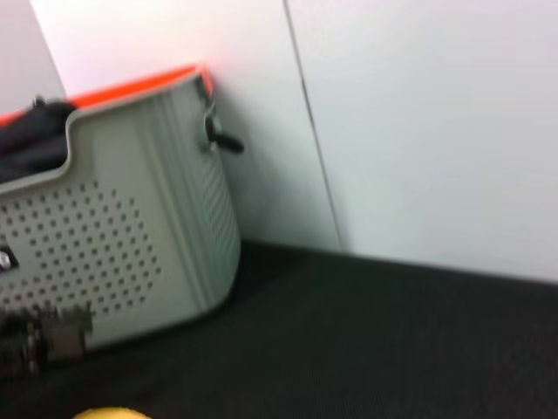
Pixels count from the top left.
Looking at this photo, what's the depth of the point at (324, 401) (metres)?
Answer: ~0.31 m
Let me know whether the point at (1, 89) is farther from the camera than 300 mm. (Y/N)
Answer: Y
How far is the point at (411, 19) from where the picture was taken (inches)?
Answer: ~14 in
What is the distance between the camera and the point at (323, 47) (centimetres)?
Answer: ~42 cm
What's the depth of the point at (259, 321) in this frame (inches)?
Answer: ~16 in
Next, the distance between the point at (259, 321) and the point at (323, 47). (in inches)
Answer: ~9 in
